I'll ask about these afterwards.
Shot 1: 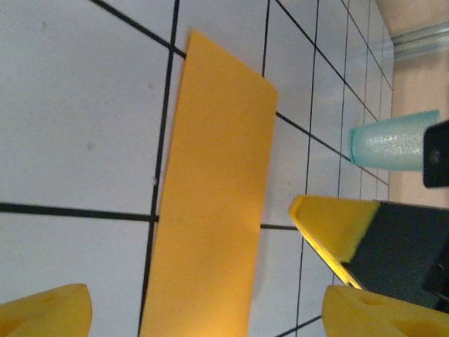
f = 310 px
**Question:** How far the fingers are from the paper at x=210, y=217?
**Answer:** 11.4 centimeters

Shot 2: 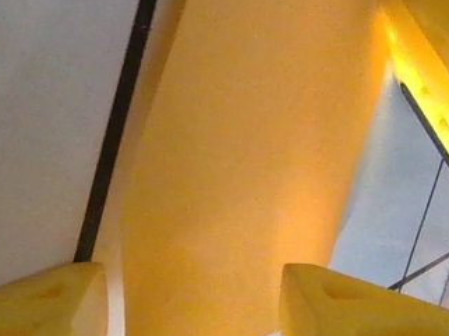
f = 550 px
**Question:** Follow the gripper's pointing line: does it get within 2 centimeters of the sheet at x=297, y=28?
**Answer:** no

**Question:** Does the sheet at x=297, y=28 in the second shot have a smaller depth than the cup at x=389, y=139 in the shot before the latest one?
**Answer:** yes

